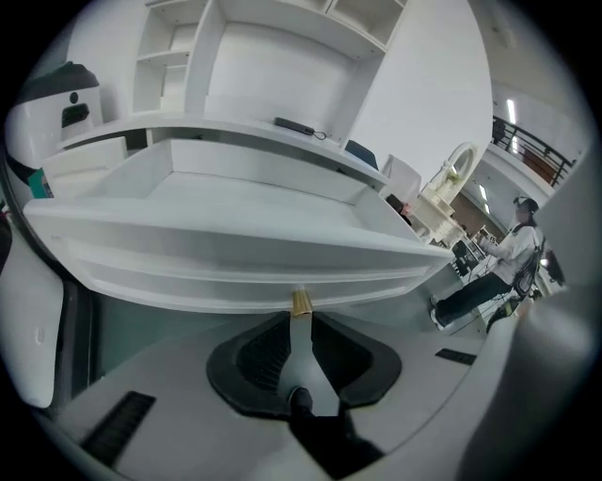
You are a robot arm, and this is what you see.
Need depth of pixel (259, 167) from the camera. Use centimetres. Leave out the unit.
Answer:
30.6
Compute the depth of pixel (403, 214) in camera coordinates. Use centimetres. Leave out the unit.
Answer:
107.3
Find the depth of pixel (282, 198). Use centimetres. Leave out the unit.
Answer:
31.0
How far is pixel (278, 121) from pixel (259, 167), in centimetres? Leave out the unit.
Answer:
29.7
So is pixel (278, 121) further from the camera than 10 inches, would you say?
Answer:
Yes
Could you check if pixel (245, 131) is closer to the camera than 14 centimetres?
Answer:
No
